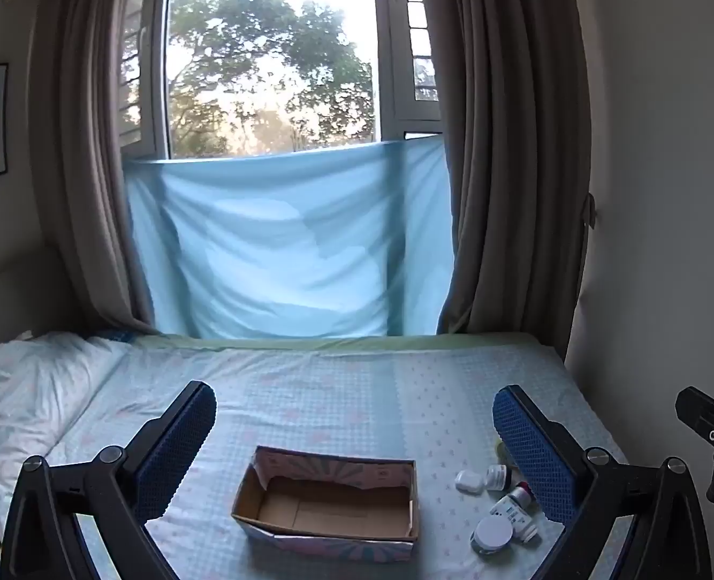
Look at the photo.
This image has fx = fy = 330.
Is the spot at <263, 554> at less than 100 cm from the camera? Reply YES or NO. YES
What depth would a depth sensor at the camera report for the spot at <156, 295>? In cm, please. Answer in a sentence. Seen from the camera, the spot at <156, 295> lies at a depth of 133.0 cm.
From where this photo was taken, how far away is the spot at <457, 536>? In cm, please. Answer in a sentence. The range from the camera to the spot at <457, 536> is 47.3 cm.
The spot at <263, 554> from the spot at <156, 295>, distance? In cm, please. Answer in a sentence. The vector from the spot at <263, 554> to the spot at <156, 295> has a length of 125.1 cm.
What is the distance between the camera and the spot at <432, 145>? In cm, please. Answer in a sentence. From where the picture was taken, the spot at <432, 145> is about 105.9 cm away.
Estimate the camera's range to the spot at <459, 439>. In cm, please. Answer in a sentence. From the look of it, the spot at <459, 439> is 69.5 cm from the camera.
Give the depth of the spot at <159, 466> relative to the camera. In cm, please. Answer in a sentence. The camera sees the spot at <159, 466> at a depth of 7.2 cm.
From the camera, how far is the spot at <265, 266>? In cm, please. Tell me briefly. The spot at <265, 266> is at a depth of 125.8 cm.
